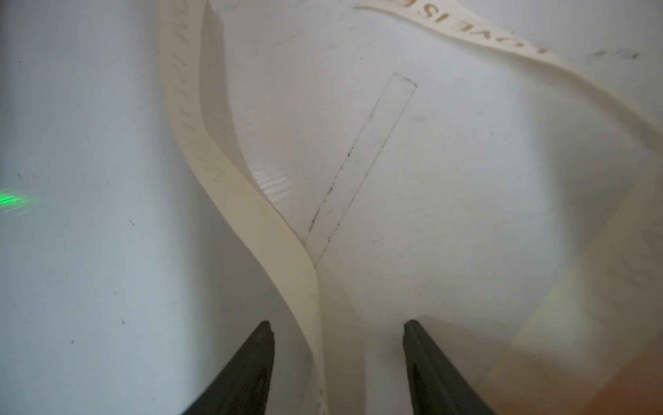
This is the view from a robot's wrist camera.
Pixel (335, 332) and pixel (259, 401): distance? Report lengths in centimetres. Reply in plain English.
The vector from pixel (335, 332) to pixel (259, 401) has a length of 3.7 cm.
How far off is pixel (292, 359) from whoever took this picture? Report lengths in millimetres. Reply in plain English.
The camera sees pixel (292, 359) at a depth of 110 mm.
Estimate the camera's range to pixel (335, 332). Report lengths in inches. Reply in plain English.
The range from the camera to pixel (335, 332) is 4.2 in.
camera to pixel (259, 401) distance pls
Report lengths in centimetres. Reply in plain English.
Pixel (259, 401) appears at a camera distance of 8.1 cm.
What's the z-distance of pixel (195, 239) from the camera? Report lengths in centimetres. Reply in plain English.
The z-distance from the camera to pixel (195, 239) is 12.6 cm.
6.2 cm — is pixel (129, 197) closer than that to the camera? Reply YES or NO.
NO
